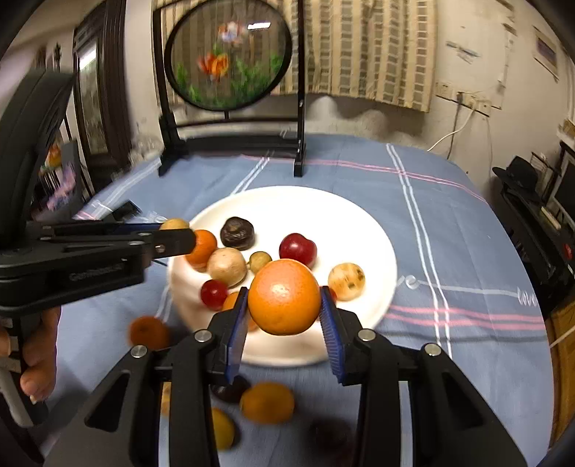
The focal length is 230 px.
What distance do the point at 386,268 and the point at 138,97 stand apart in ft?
5.620

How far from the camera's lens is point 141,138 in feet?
4.162

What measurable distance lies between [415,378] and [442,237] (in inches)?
11.50

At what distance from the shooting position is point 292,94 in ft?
2.871

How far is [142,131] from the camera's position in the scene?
4.083 ft

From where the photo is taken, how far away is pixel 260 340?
19.1 centimetres

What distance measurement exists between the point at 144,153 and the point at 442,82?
171.7 cm

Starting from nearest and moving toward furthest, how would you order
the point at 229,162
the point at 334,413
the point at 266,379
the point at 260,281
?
the point at 260,281 → the point at 334,413 → the point at 266,379 → the point at 229,162

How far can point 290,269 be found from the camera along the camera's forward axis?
106 mm

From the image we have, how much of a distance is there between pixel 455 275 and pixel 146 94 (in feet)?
5.639

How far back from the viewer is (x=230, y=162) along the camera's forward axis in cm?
49.4

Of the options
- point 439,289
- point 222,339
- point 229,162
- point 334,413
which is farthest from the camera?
point 229,162

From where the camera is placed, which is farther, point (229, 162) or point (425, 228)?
point (229, 162)

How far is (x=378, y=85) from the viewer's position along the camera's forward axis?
0.707 meters

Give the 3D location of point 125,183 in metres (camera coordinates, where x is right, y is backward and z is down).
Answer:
(-0.398, -0.440, -0.125)

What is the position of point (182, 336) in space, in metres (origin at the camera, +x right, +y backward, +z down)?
(-0.107, -0.194, 0.104)

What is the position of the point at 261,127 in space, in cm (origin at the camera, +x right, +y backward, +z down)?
(-13.4, -107.9, -55.1)

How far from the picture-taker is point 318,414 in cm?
14.0

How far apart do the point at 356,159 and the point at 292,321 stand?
45.9 cm

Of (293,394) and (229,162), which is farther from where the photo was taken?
(229,162)

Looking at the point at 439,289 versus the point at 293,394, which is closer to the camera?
the point at 293,394

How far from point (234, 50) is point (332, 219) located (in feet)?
1.326

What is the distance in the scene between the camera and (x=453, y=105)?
729 millimetres
